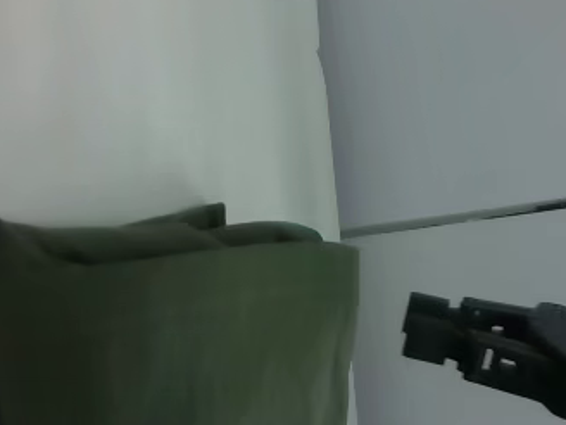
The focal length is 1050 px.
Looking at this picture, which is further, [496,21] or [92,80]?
[496,21]

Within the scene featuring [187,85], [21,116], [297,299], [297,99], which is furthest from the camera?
[297,99]

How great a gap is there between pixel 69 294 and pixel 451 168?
631 millimetres

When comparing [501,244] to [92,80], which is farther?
[501,244]

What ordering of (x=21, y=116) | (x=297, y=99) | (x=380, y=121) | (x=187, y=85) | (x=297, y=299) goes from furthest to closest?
(x=380, y=121) > (x=297, y=99) > (x=187, y=85) > (x=297, y=299) > (x=21, y=116)

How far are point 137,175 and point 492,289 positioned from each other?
1.609 feet

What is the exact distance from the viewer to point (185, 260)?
0.311 meters

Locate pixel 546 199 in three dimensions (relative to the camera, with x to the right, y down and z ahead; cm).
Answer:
(21.0, -1.0, 84.8)

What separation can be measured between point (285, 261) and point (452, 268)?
0.504 meters

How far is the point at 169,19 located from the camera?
1.601ft

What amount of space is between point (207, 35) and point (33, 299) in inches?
11.83

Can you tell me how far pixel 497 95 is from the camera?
0.876m

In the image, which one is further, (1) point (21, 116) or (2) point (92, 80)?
(2) point (92, 80)

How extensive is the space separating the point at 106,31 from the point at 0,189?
0.390 feet

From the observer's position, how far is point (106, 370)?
11.00 inches

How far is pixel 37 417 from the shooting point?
274 mm

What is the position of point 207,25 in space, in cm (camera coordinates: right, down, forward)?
(-3.9, -9.7, 55.2)

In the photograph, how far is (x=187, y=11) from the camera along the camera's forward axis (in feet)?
1.703

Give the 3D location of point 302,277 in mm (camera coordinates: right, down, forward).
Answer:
(7, 24, 384)

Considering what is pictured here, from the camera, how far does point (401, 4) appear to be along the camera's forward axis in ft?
3.001

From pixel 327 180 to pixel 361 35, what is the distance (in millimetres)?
153

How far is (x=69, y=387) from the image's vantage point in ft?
0.901

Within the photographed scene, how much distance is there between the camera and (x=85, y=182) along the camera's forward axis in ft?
1.192
